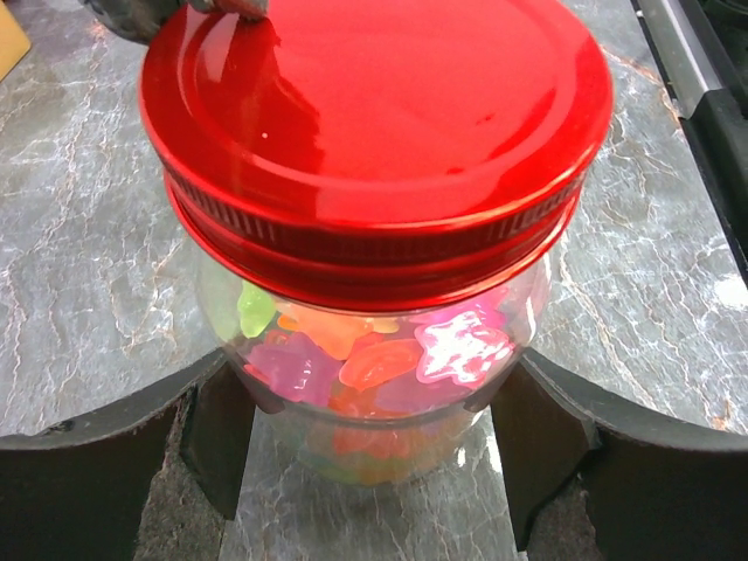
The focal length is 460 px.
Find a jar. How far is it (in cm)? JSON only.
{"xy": [374, 403], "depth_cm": 7.6}
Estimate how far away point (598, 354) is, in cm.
17.6
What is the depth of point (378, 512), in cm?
15.0
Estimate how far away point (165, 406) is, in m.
0.09
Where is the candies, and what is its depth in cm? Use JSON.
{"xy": [386, 351], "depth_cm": 6.8}
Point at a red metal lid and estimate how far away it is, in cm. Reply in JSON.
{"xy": [374, 129], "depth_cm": 5.4}
